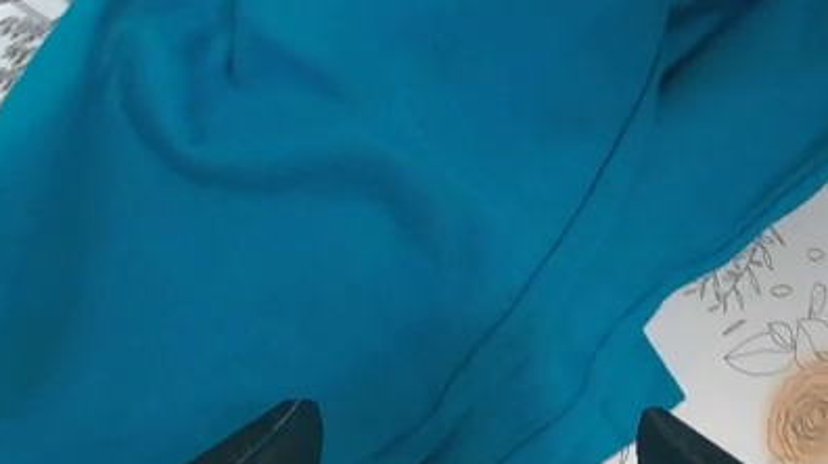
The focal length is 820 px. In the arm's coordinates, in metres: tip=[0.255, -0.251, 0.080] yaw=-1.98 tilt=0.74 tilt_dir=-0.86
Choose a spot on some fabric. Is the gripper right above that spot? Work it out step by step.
Fabric: at (408, 99)
Going straight down, the gripper lands at: (426, 383)
Error right in the image ≈ -0.002 m
Error up in the image ≈ 0.058 m
Image right, in the arm's axes = (cos(yaw), sin(yaw)) = (cos(-1.98), sin(-1.98)) = (-0.398, -0.917)
Image up, in the arm's axes = (-sin(yaw), cos(yaw)) = (0.917, -0.398)
Move = error right × image right + error up × image up = -0.002 × (-0.398, -0.917) + 0.058 × (0.917, -0.398) = (0.054, -0.021) m
New position = tip + move = (0.255, -0.251) + (0.054, -0.021) = (0.309, -0.272) m
Length of the move = √(0.054² + (-0.021)²) = 0.058 m
Lined up (within 0.02 m)? 0.058 ≥ 0.02, so no
